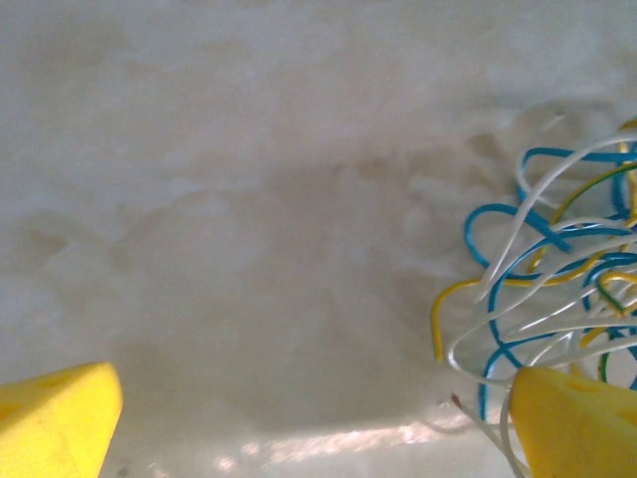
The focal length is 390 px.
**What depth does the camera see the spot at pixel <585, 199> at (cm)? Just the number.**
12.5

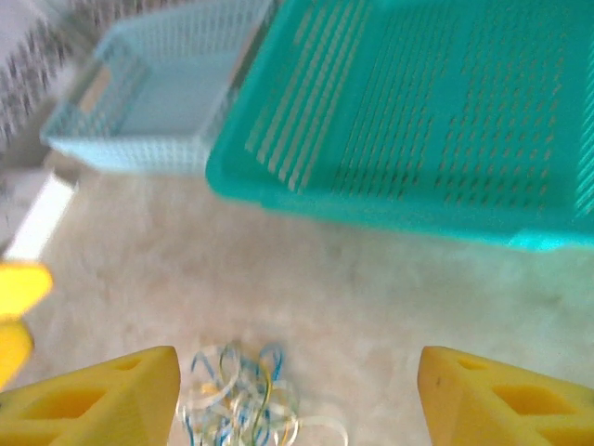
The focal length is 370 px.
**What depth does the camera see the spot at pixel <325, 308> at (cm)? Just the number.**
29.1

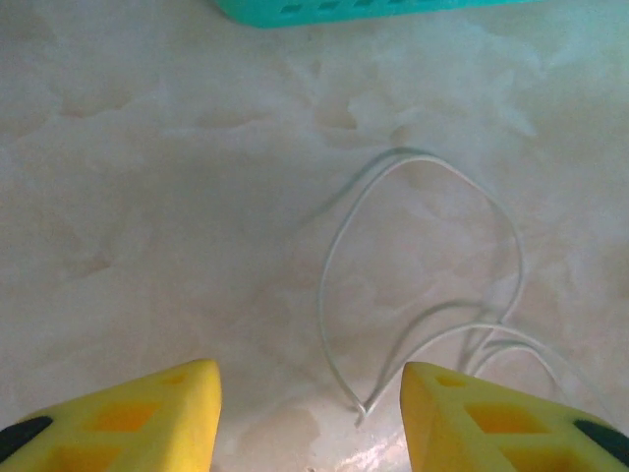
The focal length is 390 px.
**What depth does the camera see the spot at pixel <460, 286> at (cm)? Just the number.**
13.2

